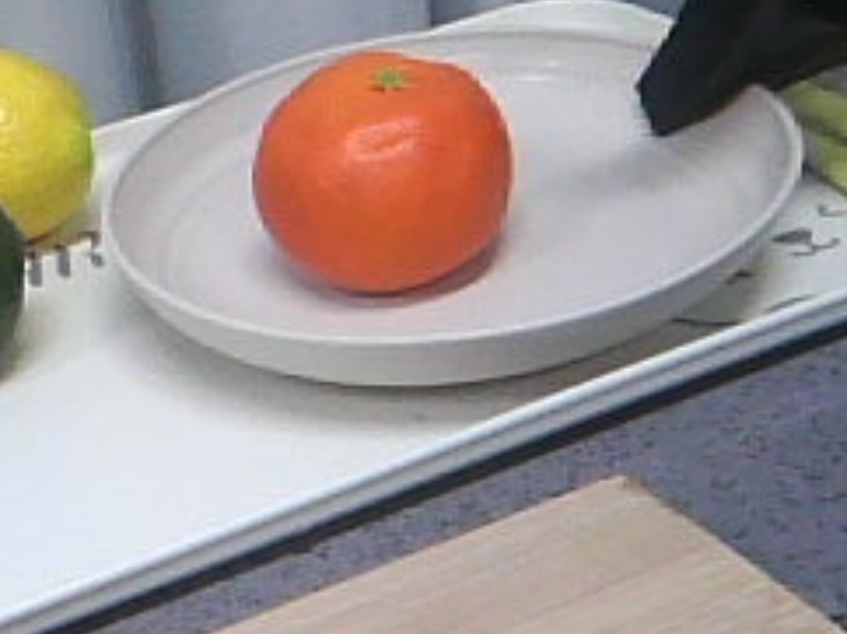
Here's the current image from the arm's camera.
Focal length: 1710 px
1. Set the gripper width for the orange @ <386, 159>: how wide is it (centimetres)?
about 7.2 cm
2. Let me know the depth of the tray @ <113, 460>. Give it in centimetres.
about 44.7 cm
3. In this picture, how far from the camera is the orange @ <386, 159> (centimetres)?
about 45.3 cm
